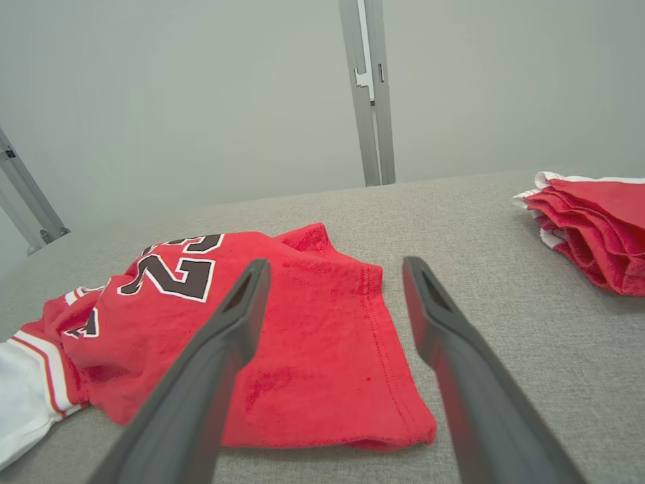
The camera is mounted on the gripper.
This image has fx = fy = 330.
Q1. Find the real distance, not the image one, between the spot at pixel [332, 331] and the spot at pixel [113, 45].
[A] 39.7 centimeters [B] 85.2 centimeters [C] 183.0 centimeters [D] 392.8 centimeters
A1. [B] 85.2 centimeters

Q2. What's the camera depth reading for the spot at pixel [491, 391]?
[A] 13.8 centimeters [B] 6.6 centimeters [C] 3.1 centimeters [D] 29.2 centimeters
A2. [B] 6.6 centimeters

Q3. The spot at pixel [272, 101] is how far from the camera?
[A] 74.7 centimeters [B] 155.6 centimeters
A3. [A] 74.7 centimeters

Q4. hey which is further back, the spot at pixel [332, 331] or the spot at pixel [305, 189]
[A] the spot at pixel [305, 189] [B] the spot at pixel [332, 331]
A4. [A] the spot at pixel [305, 189]

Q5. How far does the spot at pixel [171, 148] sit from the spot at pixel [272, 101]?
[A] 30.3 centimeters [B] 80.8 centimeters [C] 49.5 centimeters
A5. [A] 30.3 centimeters

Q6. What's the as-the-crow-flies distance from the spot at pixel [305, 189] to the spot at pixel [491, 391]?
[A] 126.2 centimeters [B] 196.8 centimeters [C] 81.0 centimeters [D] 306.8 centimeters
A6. [C] 81.0 centimeters

